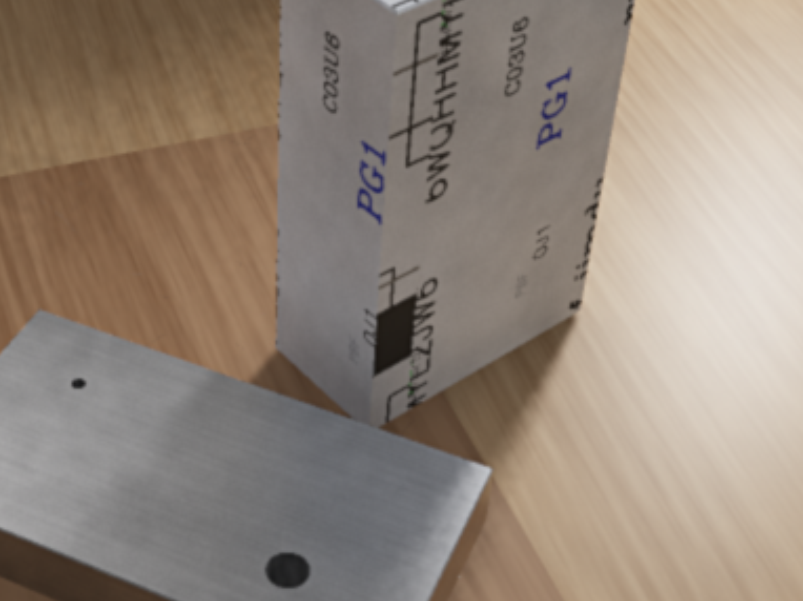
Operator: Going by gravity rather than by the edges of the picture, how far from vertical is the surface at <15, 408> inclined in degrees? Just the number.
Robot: 90
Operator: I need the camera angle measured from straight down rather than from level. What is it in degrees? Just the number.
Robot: 48
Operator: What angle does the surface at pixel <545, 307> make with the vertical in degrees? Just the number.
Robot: 0
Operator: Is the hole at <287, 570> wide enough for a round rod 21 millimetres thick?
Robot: no
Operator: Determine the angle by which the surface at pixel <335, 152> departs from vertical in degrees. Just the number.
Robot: 0
